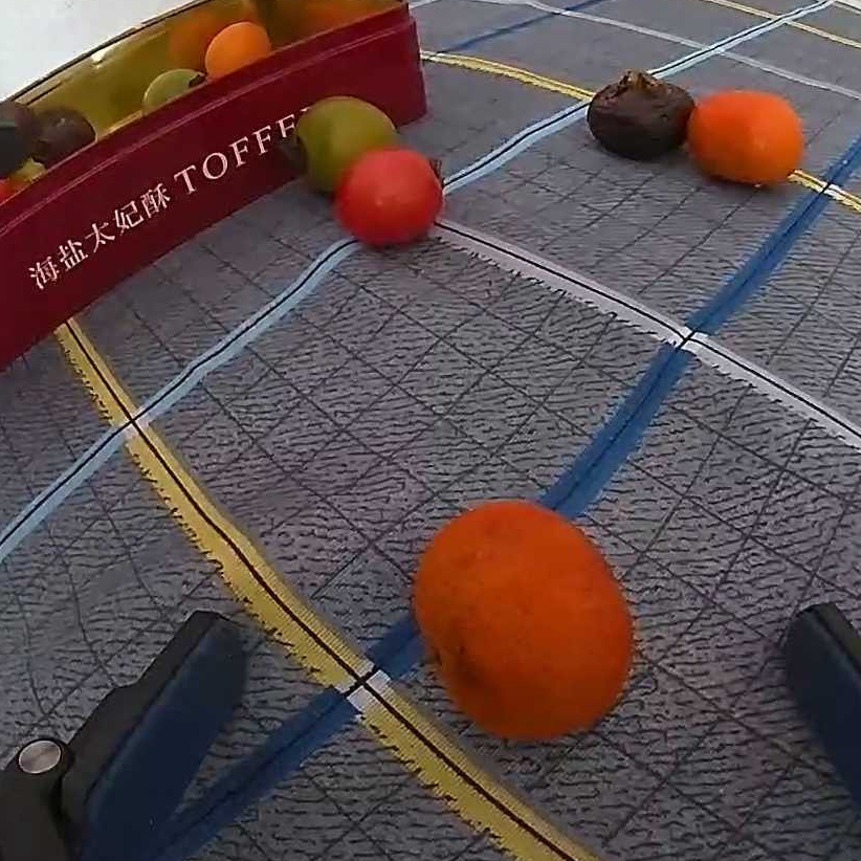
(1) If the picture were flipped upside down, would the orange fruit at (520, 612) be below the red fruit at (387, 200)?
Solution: No
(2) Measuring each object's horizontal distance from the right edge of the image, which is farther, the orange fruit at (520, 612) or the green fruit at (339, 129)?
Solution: The green fruit
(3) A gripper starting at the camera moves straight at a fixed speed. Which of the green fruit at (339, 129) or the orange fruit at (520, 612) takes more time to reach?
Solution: The green fruit
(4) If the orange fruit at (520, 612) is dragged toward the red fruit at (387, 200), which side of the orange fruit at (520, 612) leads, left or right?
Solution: Left
